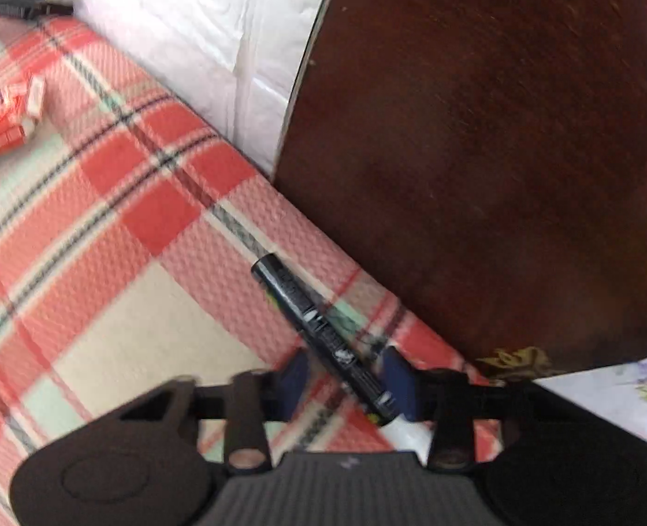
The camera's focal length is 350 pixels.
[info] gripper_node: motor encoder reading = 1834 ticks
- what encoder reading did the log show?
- the log showed an encoder reading of 1834 ticks.
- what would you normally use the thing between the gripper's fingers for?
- writing or drawing
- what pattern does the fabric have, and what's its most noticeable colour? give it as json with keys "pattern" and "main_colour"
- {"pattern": "plaid", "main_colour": "red"}
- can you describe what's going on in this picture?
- a black two-fingered gripper is reaching in from the bottom edge, with its fingers on either side of a black marker on a checked cloth. a dark brown panel fills the upper right, with a white surface next to it. a bit of a red and white object shows at the left edge.
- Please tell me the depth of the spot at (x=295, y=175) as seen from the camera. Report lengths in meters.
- approximately 0.157 meters
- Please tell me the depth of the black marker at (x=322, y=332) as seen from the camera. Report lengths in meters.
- approximately 0.159 meters
